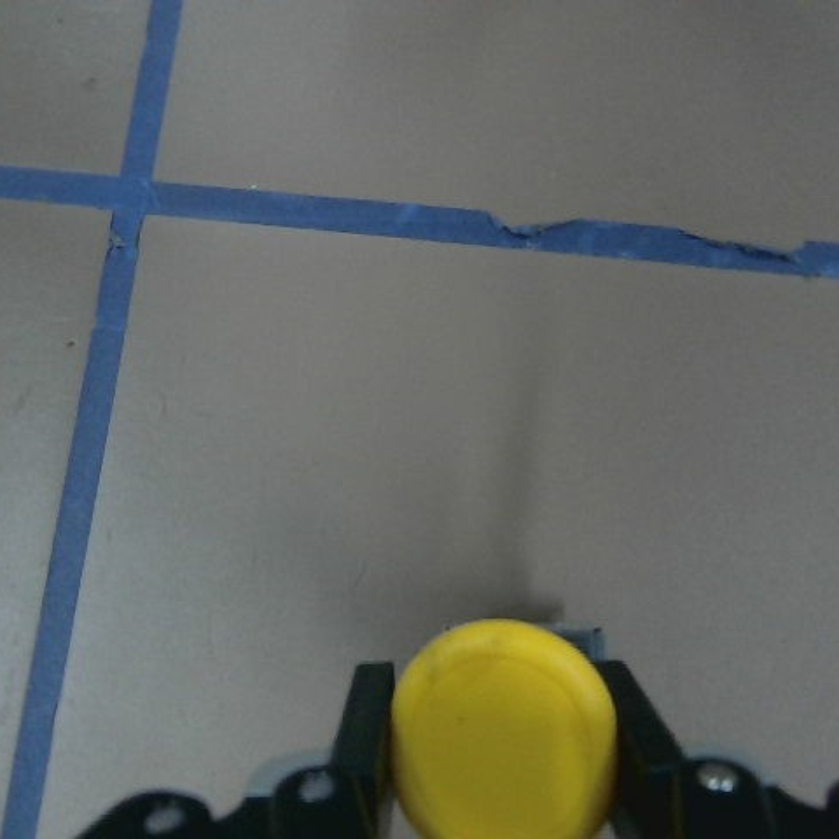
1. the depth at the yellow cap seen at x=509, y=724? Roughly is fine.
14 cm
